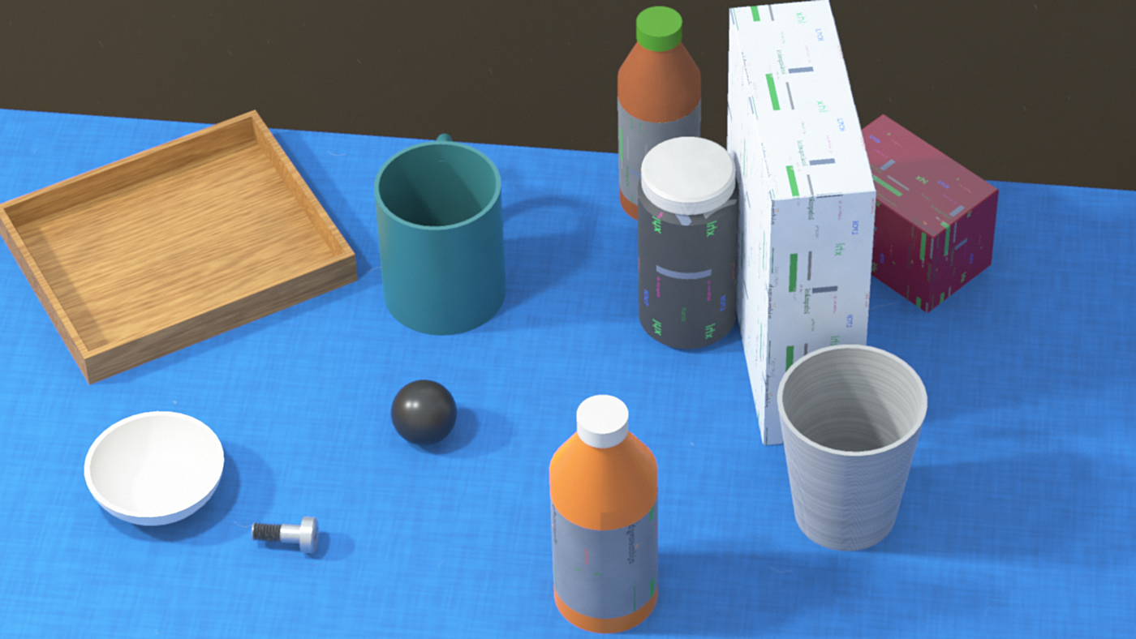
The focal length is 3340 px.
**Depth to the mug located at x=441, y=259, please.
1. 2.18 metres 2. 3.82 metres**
1. 2.18 metres

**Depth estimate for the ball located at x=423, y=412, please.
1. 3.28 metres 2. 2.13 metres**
2. 2.13 metres

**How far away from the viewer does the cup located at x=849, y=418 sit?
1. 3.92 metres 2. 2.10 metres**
2. 2.10 metres

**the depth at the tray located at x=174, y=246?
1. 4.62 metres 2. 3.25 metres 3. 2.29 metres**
3. 2.29 metres

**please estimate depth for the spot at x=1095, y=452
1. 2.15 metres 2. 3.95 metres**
1. 2.15 metres

